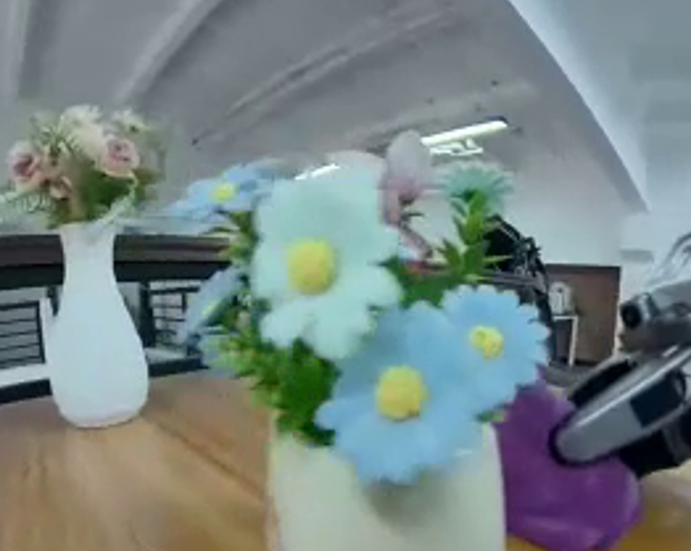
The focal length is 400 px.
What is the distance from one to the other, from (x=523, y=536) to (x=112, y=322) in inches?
16.47

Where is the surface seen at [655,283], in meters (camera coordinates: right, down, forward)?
(0.216, -0.006, 0.235)

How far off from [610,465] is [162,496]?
29.0 centimetres

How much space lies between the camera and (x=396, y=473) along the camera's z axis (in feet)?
0.303

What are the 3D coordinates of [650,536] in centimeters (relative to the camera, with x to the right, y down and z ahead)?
(18.1, 14.7, 15.9)

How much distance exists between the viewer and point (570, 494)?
0.173 m

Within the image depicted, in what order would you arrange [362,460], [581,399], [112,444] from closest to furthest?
[362,460]
[581,399]
[112,444]

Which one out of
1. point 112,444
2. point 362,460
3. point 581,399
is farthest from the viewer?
point 112,444

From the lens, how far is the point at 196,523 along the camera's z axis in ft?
0.665

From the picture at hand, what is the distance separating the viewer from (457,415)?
9.7 centimetres

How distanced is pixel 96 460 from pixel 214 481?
122 millimetres

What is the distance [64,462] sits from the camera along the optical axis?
0.933 feet

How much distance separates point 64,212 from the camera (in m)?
0.358

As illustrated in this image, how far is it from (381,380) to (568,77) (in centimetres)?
247.0

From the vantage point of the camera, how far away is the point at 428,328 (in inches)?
4.36

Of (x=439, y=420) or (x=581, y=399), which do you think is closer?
(x=439, y=420)

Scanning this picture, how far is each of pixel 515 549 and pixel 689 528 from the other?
0.127 metres

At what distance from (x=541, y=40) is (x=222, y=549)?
7.341 ft

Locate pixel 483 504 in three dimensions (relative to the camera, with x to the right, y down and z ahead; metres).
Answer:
(0.051, 0.084, 0.125)

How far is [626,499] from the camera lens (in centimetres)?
16.6

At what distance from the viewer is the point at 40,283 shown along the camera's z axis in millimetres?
593

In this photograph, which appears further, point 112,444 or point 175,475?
point 112,444

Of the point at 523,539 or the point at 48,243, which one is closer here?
the point at 523,539
